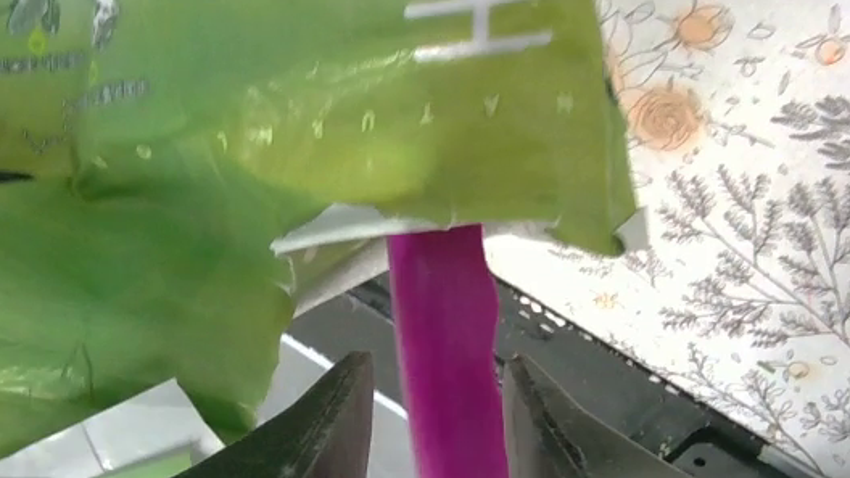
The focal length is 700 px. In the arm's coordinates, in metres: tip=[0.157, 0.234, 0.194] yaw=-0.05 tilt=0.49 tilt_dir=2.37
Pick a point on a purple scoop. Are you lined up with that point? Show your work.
Purple scoop: at (448, 354)
Spot straight below the gripper: (606, 104)
Offset right in the picture ≈ 0.005 m (measured parallel to the ground, though from here the point appears left of the landing spot)
Offset up in the picture ≈ 0.009 m (measured parallel to the ground, though from here the point appears below the landing spot)
Picture right, in the arm's axes = (cos(yaw), sin(yaw)) = (cos(-0.05), sin(-0.05)) = (0.999, -0.050)
Picture up, in the arm's axes = (-sin(yaw), cos(yaw)) = (0.050, 0.999)
Move = offset right × picture right + offset up × picture up = 0.005 × (0.999, -0.050) + 0.009 × (0.050, 0.999) = (0.005, 0.009) m
Goal = tip + move = (0.157, 0.234) + (0.005, 0.009) = (0.162, 0.243) m
Distance to move = √(0.005² + 0.009²) = 0.010 m
Lined up (within 0.02 m)? 0.010 < 0.02, so yes
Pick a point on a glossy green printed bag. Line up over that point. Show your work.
Glossy green printed bag: at (269, 49)
Spot straight below the gripper: (606, 104)
Offset right in the picture ≈ -0.049 m
Offset up in the picture ≈ 0.058 m
Picture right, in the arm's axes = (cos(yaw), sin(yaw)) = (cos(-0.05), sin(-0.05)) = (0.999, -0.050)
Picture up, in the arm's axes = (-sin(yaw), cos(yaw)) = (0.050, 0.999)
Move = offset right × picture right + offset up × picture up = -0.049 × (0.999, -0.050) + 0.058 × (0.050, 0.999) = (-0.046, 0.060) m
Goal = tip + move = (0.157, 0.234) + (-0.046, 0.060) = (0.111, 0.294) m
Distance to move = √((-0.046)² + 0.060²) = 0.076 m
Lined up before moving (within 0.02 m)? 0.076 ≥ 0.02, so no
